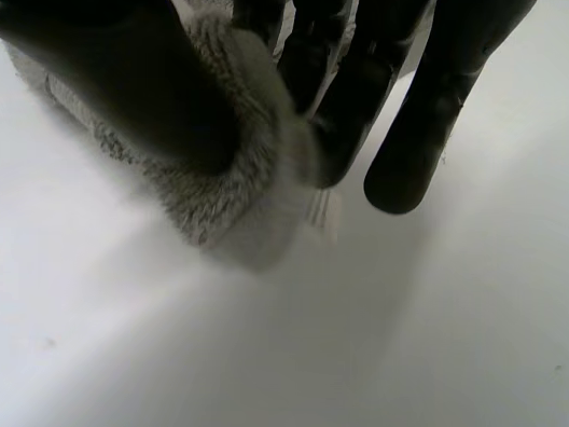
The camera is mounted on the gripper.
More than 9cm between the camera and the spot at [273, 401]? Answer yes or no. yes
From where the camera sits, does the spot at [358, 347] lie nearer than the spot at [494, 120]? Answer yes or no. yes
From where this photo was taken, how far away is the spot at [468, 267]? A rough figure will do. about 16cm
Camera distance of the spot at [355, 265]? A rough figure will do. about 15cm
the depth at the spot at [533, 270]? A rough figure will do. about 17cm
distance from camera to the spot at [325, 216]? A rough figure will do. about 16cm
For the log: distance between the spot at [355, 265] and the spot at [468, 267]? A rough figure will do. about 5cm
